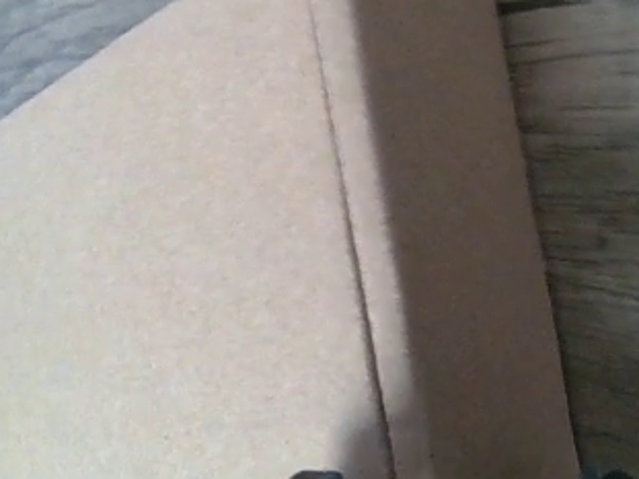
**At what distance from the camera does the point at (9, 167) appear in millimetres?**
approximately 167 millimeters

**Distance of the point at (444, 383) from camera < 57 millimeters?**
no

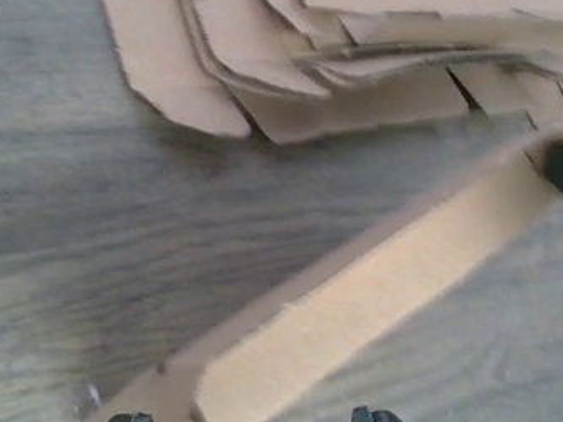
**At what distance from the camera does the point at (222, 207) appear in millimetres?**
approximately 378 millimeters

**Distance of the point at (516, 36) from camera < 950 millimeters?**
yes

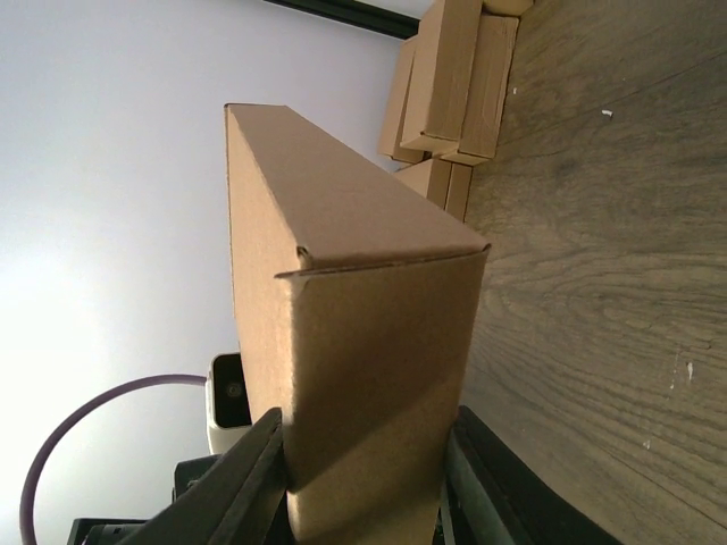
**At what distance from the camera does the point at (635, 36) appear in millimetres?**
approximately 375 millimeters

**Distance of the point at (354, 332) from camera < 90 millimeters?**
yes

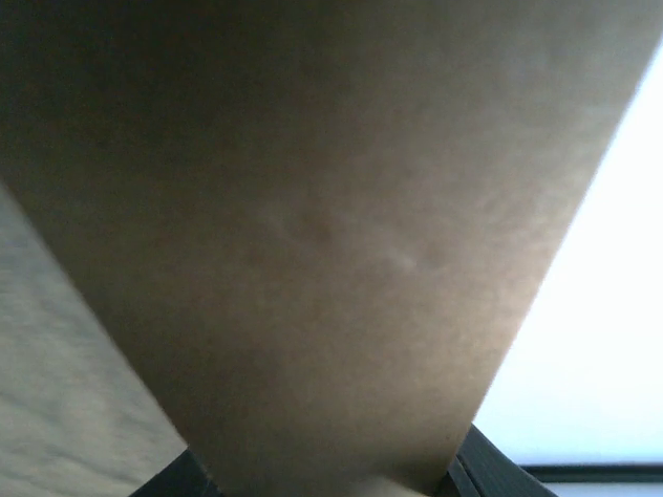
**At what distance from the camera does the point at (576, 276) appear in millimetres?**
approximately 592 millimeters

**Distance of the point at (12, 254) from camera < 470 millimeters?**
yes

